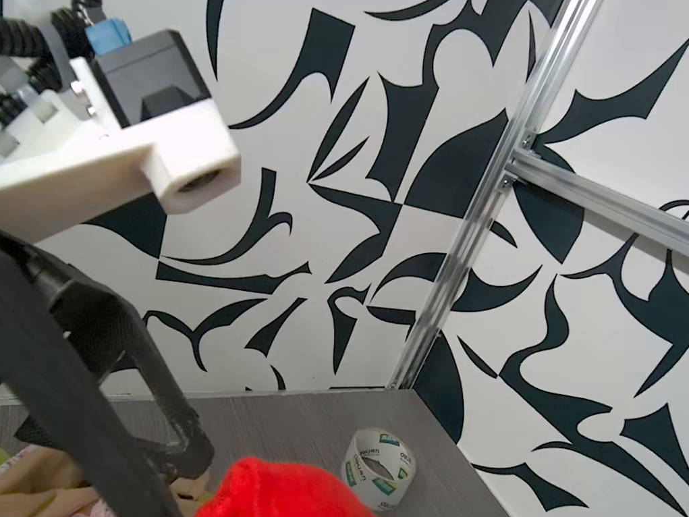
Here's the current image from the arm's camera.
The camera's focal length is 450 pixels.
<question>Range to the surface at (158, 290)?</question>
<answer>59.1 cm</answer>
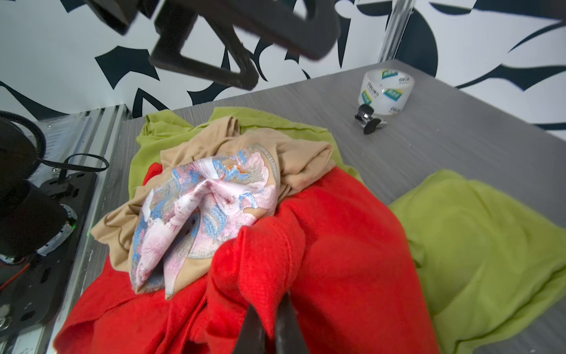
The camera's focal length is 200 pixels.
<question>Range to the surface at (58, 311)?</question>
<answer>19.1 cm</answer>
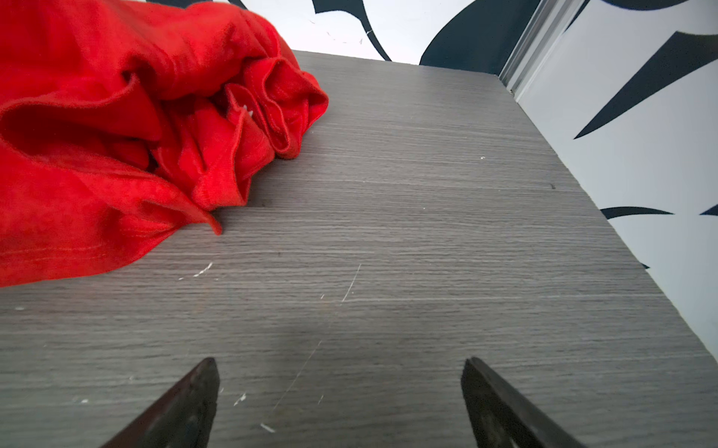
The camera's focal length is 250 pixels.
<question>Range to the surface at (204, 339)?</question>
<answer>13.4 cm</answer>
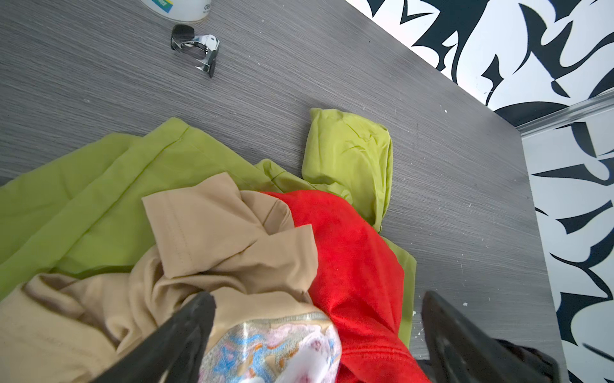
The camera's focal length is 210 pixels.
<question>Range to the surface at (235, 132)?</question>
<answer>26.4 cm</answer>
